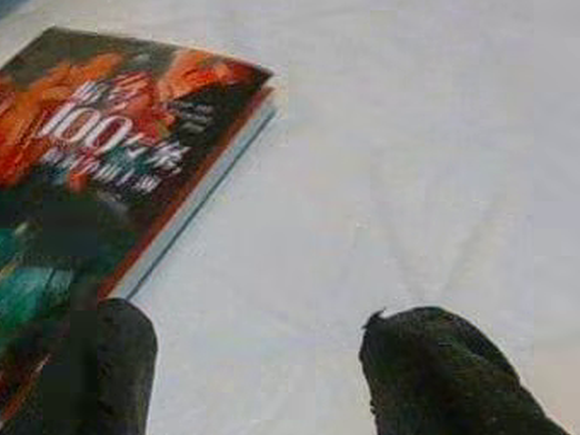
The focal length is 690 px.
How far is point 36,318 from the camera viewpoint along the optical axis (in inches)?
9.89

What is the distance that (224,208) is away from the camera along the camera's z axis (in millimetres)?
311

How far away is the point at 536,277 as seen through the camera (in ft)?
0.92

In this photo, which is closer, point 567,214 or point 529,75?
point 567,214

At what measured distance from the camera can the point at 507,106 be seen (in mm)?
350

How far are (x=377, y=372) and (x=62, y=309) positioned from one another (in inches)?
7.25

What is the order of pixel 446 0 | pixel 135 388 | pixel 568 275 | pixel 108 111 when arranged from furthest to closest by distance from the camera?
pixel 446 0
pixel 108 111
pixel 568 275
pixel 135 388

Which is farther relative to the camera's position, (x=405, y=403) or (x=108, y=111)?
(x=108, y=111)

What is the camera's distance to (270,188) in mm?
318

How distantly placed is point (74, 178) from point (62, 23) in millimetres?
152

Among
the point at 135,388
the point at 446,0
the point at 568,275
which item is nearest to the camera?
the point at 135,388

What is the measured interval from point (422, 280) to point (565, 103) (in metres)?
0.13

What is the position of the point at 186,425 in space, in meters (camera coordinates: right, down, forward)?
(-0.037, 0.074, 0.240)

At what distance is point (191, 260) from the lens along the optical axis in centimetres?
29.2

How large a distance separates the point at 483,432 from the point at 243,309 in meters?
0.21

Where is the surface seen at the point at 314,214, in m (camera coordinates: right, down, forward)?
(0.010, -0.001, 0.306)

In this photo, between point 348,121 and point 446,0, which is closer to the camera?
point 348,121

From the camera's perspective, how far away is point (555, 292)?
0.28m

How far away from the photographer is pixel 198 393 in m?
0.25

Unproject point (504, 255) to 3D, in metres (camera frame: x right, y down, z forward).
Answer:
(0.084, 0.016, 0.289)

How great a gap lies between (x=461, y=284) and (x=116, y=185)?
148 mm

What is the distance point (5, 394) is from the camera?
229 mm

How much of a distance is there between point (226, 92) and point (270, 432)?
0.17 meters
